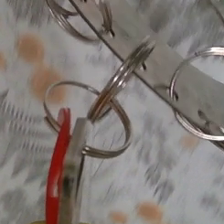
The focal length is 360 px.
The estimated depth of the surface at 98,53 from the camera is twelve inches.
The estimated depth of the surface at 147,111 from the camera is thirteen inches.
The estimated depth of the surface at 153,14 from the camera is eleven inches.
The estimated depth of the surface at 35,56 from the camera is thirteen inches.
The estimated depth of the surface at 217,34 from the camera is eleven inches.
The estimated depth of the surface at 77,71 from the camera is thirteen inches.
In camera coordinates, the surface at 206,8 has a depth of eleven inches.
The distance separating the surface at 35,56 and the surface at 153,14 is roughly four inches.
